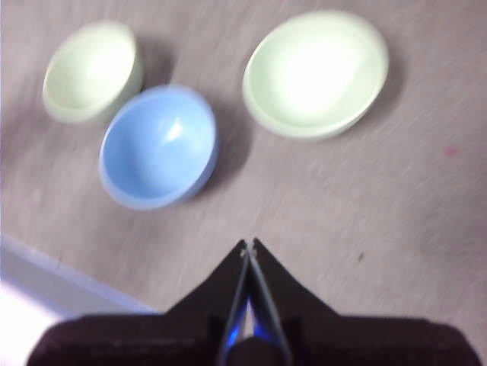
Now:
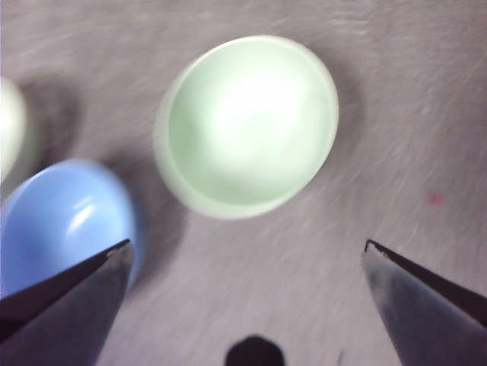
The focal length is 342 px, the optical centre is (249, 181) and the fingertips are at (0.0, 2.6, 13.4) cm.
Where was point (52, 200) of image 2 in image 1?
[151, 118]
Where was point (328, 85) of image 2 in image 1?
[378, 54]
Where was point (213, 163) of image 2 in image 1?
[281, 105]
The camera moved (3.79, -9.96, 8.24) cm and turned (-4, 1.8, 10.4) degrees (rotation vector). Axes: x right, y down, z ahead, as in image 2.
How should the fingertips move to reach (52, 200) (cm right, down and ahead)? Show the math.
Match in image 1: (151, 118)
Lens distortion: small
Corrected for the turn = (151, 118) rotated by (4, -1.8, -10.4) degrees = (126, 113)
Disparity in y = 113 − 200 = -87 px
Pixels from centre = 113 − 181 = -68 px
Depth = (focal length × move down − pixels from centre × move ahead) ÷ disparity = (342 × (-9.96) − (-68) × 8.24) ÷ (-87) = (-3406.32 − (-560.32)) ÷ (-87) = -2846 ÷ (-87) = 32.7 cm
Right of the camera = (x − centre x) × depth ÷ focal length = (52 − 249) × 32.7 ÷ 342 = -18.8 cm
Down from the camera = (y − centre y) × depth ÷ focal length = (200 − 181) × 32.7 ÷ 342 = 1.8 cm
From the fingertips = (right, down, depth) − fingertips = (-18.8, 1.8, 32.7) − (0.0, 2.6, 13.4) = (-18.8, -0.8, 19.3) cm
Would the fingertips close on that exact spot? no
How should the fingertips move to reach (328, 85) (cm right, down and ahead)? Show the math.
Match in image 1: (378, 54)
Lens distortion: small
Corrected for the turn = (378, 54) rotated by (4, -1.8, -10.4) degrees = (342, 7)
Disparity in y = 7 − 85 = -78 px
Pixels from centre = 7 − 181 = -174 px
Depth = (focal length × move down − pixels from centre × move ahead) ÷ disparity = (342 × (-9.96) − (-174) × 8.24) ÷ (-78) = (-3406.32 − (-1433.76)) ÷ (-78) = -1972.56 ÷ (-78) = 25.3 cm
Right of the camera = (x − centre x) × depth ÷ focal length = (328 − 249) × 25.3 ÷ 342 = 5.8 cm
Down from the camera = (y − centre y) × depth ÷ focal length = (85 − 181) × 25.3 ÷ 342 = -7.1 cm
From the fingertips = (right, down, depth) − fingertips = (5.8, -7.1, 25.3) − (0.0, 2.6, 13.4) = (5.8, -9.7, 11.9) cm
Would the fingertips close on that exact spot? no
